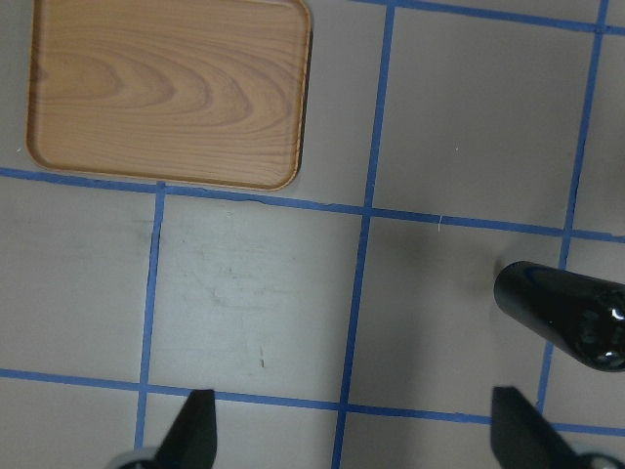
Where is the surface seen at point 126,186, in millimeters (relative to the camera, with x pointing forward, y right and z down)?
(520, -219, -55)

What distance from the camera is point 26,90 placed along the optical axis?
50.8 cm

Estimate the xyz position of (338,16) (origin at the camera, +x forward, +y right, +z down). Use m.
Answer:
(0.511, 0.024, -0.246)

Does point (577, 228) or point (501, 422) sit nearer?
point (501, 422)

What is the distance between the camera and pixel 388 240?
532 millimetres

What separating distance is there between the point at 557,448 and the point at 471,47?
0.500m

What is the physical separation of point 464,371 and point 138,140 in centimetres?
47.2

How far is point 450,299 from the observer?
0.539 meters

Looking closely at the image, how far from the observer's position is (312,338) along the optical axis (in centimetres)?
53.9

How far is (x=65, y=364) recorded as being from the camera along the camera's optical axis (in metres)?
0.535

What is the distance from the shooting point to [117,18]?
1.654ft

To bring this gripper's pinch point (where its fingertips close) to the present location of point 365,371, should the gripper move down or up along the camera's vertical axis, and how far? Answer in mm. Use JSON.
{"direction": "down", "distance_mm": 108}

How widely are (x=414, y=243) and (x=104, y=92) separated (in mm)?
395

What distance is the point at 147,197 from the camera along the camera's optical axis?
0.522 metres

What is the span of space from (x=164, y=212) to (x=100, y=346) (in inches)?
6.99

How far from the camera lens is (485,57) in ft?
1.700

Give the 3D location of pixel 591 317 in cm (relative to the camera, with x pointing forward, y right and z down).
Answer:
(35.1, 21.4, 6.5)

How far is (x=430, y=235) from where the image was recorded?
1.748ft

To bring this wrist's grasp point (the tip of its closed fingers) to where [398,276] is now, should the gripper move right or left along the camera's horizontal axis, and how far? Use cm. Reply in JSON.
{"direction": "right", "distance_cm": 8.6}

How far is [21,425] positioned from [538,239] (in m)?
0.657

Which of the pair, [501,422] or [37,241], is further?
[37,241]

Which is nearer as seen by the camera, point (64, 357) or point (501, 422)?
point (501, 422)

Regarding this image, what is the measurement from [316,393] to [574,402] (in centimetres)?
31.7

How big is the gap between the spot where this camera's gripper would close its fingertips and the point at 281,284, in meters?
0.377

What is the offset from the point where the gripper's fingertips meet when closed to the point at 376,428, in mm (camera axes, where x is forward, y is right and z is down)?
(389, 61, 179)
